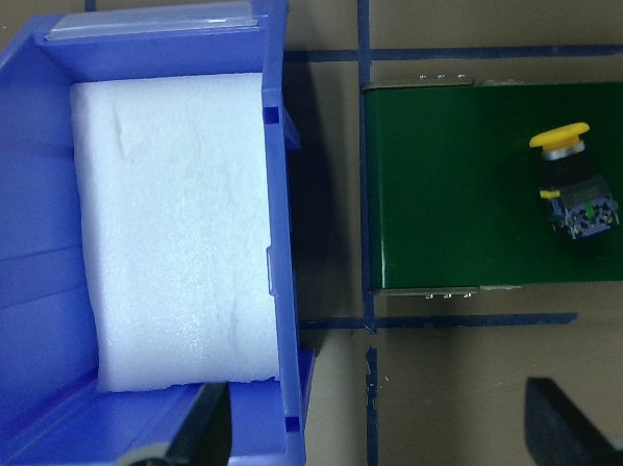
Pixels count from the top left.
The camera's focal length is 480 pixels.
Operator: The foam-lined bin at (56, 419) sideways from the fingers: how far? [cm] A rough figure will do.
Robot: 22 cm to the left.
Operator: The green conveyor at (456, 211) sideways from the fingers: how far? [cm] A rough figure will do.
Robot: 7 cm to the right.
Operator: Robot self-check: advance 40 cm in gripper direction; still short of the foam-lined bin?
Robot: No.
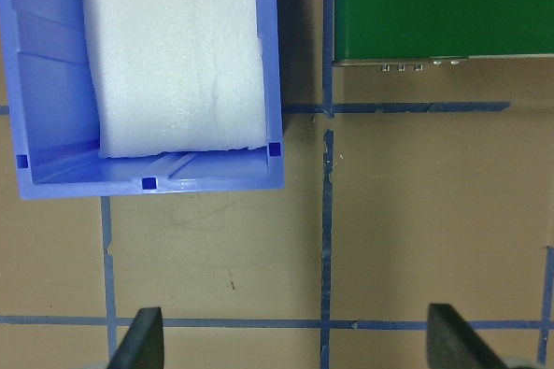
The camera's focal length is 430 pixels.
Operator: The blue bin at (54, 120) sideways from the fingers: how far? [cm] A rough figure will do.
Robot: 18 cm to the left.
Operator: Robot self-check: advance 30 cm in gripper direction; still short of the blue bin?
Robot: No.
